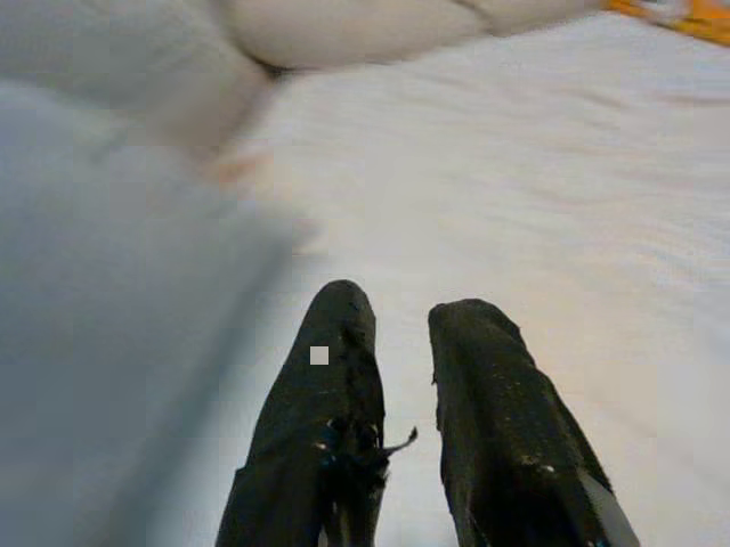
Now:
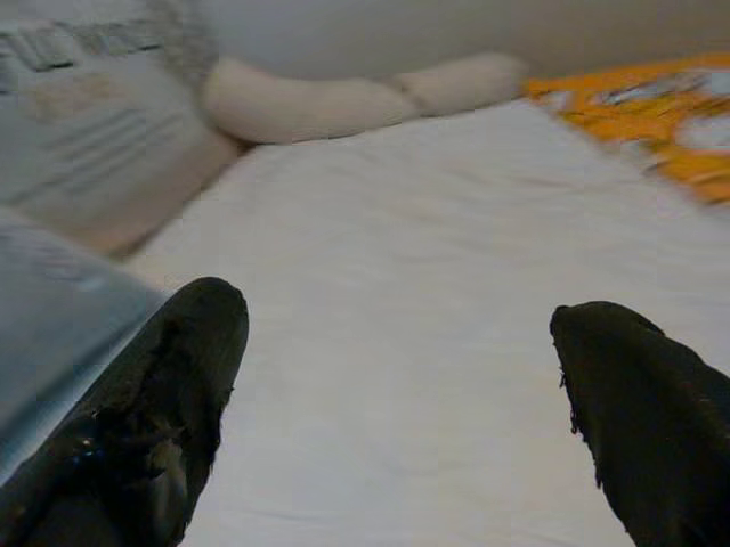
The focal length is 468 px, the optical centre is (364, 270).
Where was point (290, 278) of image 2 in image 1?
[441, 226]
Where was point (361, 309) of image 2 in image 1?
[576, 262]
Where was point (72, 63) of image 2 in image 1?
out of view
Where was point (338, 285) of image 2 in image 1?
[518, 232]
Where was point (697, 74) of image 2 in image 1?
out of view
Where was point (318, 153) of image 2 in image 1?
[376, 79]
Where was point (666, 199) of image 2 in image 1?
out of view
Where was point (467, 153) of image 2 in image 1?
[572, 72]
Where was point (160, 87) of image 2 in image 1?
out of view
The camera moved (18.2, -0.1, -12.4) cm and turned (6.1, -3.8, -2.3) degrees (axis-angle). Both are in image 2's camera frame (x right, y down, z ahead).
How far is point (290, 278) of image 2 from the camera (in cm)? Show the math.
Same point in image 1: (441, 226)
Lens distortion: small
With the camera's turn undone = (441, 226) rotated by (-6.1, 3.8, 2.3) degrees = (474, 279)
Shift in x = 474 - 290 = 184 px
Pixels from centre = 474 - 364 = 110 px
Depth = (focal length * move right - pixels from centre * move ahead) / shift = (468 * 18.2 - 110 * (-12.4)) / 184 = (8517.6 - (-1364)) / 184 = 9881.6 / 184 = 53.7 cm
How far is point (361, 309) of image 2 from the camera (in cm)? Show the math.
Same point in image 1: (576, 262)
Lens distortion: small
With the camera's turn undone = (576, 262) rotated by (-6.1, 3.8, 2.3) degrees = (615, 322)
Shift in x = 615 - 361 = 254 px
Pixels from centre = 615 - 364 = 251 px
Depth = (focal length * move right - pixels from centre * move ahead) / shift = (468 * 18.2 - 251 * (-12.4)) / 254 = (8517.6 - (-3112.4)) / 254 = 11630 / 254 = 45.8 cm
